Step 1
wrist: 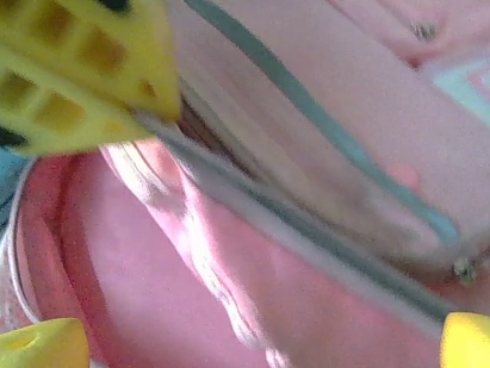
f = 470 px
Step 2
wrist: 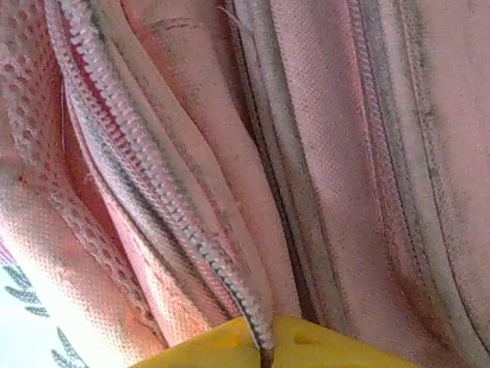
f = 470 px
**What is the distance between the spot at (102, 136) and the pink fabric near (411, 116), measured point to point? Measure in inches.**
2.4

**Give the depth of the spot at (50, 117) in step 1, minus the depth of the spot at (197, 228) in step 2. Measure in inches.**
1.3

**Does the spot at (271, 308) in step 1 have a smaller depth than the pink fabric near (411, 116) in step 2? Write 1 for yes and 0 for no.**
0

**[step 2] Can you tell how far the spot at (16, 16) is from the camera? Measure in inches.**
3.8

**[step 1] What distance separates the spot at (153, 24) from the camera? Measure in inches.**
4.2

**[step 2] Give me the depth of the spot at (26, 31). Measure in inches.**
3.9

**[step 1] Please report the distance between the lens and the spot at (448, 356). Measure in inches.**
3.6

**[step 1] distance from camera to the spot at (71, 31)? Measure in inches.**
4.1

